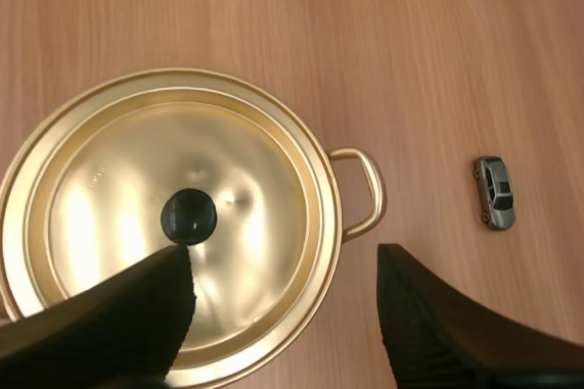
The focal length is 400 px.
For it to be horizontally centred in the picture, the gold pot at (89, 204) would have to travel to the right.
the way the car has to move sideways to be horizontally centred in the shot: left.
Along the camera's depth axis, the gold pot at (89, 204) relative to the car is closer.
